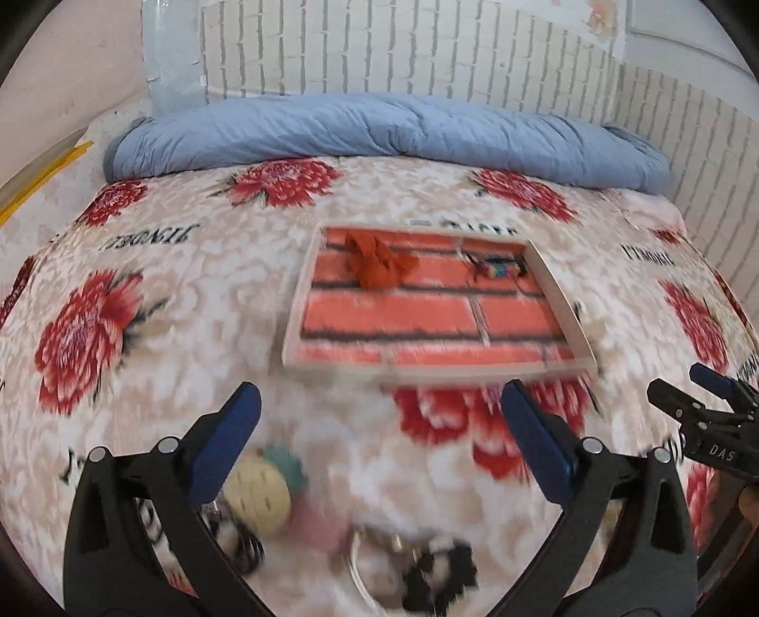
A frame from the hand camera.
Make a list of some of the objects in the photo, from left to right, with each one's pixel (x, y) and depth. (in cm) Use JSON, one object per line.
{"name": "colorful hair tie", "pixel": [290, 466], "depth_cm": 18.4}
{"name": "orange cloth", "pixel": [375, 267], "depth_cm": 34.6}
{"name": "brick-patterned tray", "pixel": [443, 326], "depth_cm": 32.6}

